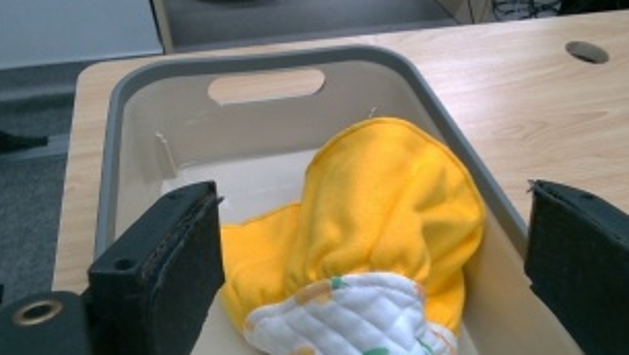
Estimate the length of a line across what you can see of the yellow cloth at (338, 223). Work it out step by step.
Actual span ≈ 14.0 cm
Edge pixels: (240, 223), (482, 225)
Span in the image = √((482 - 240)² + (225 - 223)²) = 242 px
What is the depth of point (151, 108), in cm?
29.8
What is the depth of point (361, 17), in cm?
177.8
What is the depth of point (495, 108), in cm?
43.2
